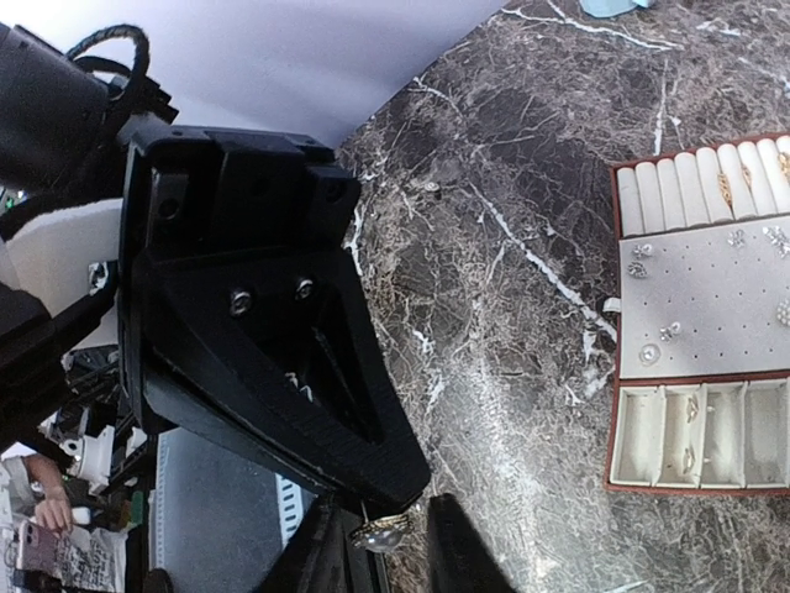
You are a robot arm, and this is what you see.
The cream-lined tray at [717, 435]: how far in front of the fingers, along the direction the hand points? Round it.
approximately 6 centimeters
Please report the left/right offset of the cream-lined tray at [717, 435] from the gripper. Round it.
right by 18 centimeters
